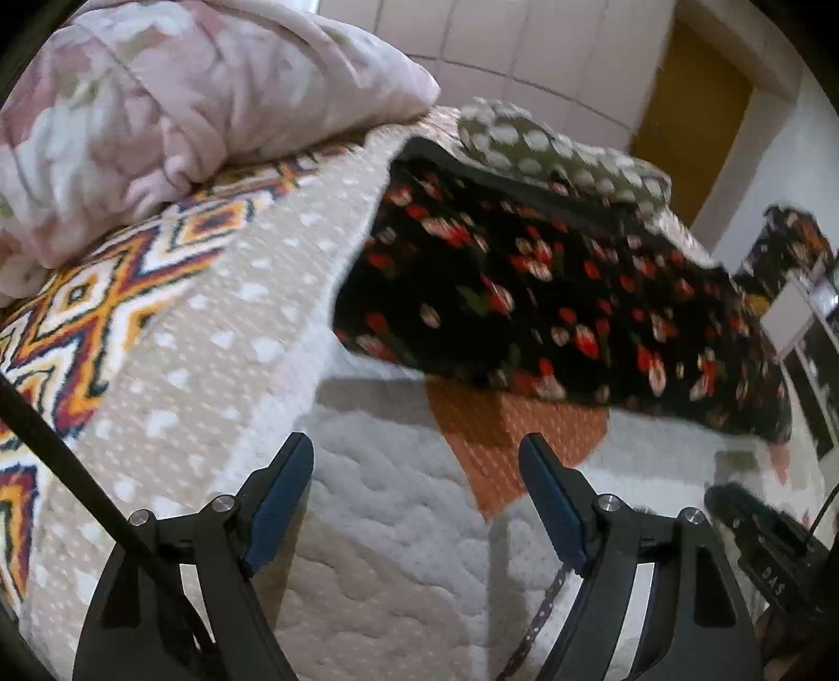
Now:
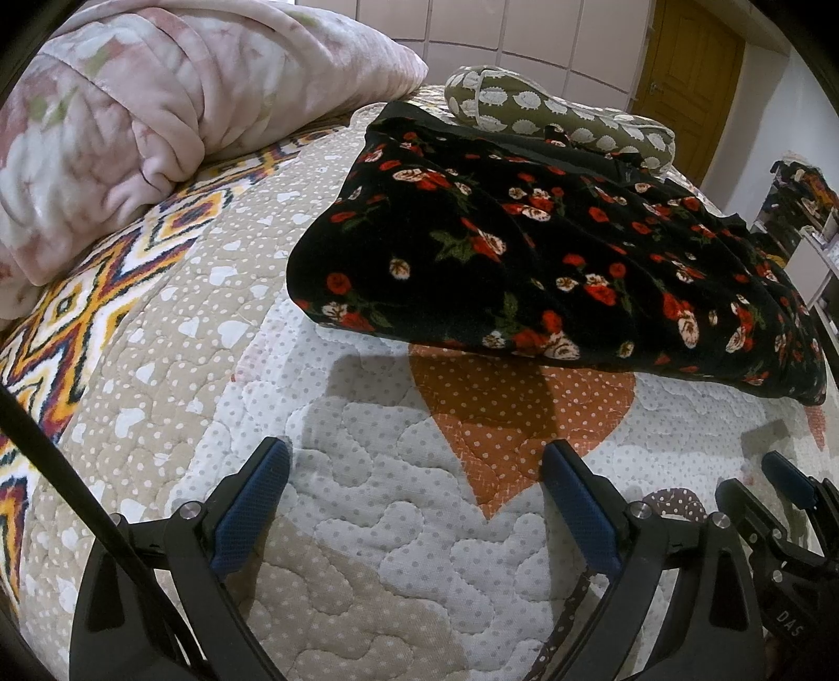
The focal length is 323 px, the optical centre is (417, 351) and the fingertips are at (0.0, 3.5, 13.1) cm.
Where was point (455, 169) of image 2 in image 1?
[471, 216]
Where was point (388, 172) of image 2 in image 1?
[417, 220]
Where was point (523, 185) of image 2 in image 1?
[529, 238]
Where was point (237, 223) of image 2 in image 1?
[263, 240]
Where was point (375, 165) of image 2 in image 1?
[404, 209]
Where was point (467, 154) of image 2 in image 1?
[482, 202]
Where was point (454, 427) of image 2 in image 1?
[461, 446]
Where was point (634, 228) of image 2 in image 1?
[621, 284]
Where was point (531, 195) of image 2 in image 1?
[536, 249]
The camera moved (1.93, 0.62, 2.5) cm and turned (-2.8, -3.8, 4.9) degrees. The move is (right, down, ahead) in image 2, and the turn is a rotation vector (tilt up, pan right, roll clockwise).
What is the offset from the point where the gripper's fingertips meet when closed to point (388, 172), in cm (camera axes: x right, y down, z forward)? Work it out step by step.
Match in image 1: (417, 220)
Lens distortion: too large to triangulate
Estimated depth ≈ 14.2 cm
Right of the camera ≈ -1.4 cm
Down from the camera ≈ -8.9 cm
Offset = (right, down, depth) − fingertips = (-1.4, -8.9, 14.2) − (0.0, 3.5, 13.1) = (-1.4, -12.4, 1.1) cm
Between the fingers? no
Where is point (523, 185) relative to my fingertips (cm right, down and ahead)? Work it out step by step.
Match in image 1: (529, 238)
Lens distortion: too large to triangulate
Estimated depth ≈ 17.1 cm
Right of the camera ≈ 6.5 cm
Down from the camera ≈ -10.1 cm
Offset = (right, down, depth) − fingertips = (6.5, -10.1, 17.1) − (0.0, 3.5, 13.1) = (6.5, -13.6, 4.0) cm
Between the fingers? no
